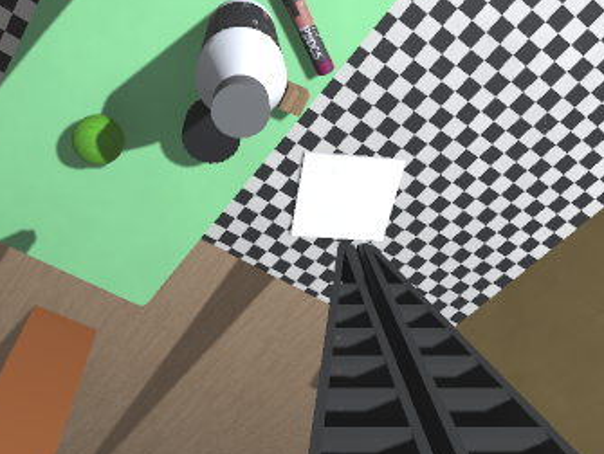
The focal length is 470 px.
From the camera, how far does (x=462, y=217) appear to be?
49.2 centimetres

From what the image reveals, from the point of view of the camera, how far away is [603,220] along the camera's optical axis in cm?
62.4

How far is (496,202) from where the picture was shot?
0.486 m

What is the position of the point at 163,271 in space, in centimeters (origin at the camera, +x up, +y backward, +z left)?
(-4.3, -49.4, 14.9)

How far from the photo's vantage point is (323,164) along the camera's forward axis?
433mm

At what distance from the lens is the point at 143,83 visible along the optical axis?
1.209ft

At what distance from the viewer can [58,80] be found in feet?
1.173

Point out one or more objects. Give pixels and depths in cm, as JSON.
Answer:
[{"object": "ball", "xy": [98, 139], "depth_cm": 35.3}, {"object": "tile", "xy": [345, 195], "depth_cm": 45.7}, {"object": "bottle", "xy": [240, 63], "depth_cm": 23.8}, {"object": "cube", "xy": [294, 99], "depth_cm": 37.3}, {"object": "marker", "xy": [298, 11], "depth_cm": 33.5}, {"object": "cap", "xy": [206, 136], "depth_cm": 37.2}]

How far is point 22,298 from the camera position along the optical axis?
5.487ft

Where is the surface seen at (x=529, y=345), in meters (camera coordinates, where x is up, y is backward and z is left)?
(-0.139, -0.638, -0.277)

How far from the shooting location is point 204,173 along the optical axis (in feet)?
1.404
